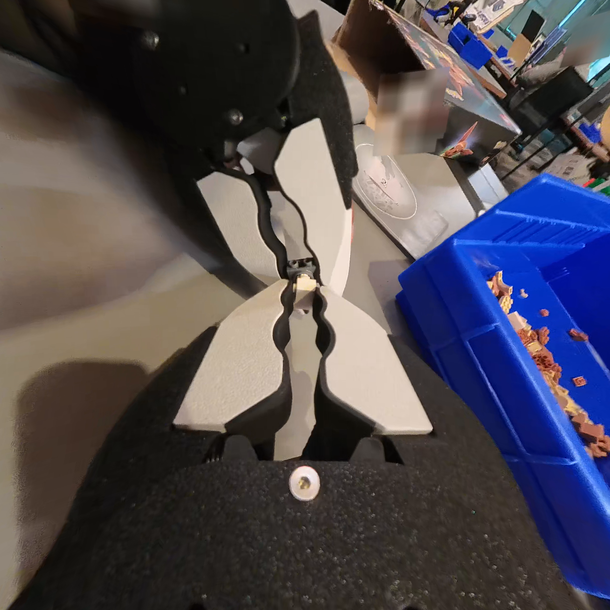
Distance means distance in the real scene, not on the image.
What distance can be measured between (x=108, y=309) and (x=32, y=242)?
0.05 m

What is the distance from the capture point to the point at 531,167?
4036 mm

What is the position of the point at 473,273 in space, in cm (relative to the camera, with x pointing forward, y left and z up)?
(16.8, -11.0, 2.1)

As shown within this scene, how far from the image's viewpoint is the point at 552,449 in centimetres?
13.9

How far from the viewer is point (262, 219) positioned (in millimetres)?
136

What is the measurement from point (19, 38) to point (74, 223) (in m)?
0.14

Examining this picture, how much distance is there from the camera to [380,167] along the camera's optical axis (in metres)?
0.32

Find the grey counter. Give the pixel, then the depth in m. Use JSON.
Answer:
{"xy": [373, 251], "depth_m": 0.260}

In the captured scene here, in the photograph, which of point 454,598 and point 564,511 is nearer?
point 454,598

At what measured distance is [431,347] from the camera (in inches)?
7.52

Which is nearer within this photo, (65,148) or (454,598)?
(454,598)

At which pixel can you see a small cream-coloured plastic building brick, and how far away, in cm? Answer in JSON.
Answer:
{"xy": [304, 284], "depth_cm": 13.0}

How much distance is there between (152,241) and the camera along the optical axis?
0.17 metres

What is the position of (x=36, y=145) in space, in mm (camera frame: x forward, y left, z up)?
(159, 166, 98)

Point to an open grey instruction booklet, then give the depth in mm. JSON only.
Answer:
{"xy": [406, 198], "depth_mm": 330}

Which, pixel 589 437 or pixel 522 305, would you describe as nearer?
pixel 589 437

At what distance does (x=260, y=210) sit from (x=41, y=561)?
0.542 feet

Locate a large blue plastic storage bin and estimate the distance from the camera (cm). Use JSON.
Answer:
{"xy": [495, 346], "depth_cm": 15.8}

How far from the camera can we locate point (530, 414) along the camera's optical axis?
0.15 meters

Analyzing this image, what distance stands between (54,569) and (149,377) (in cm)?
9.9

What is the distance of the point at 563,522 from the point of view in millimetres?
138
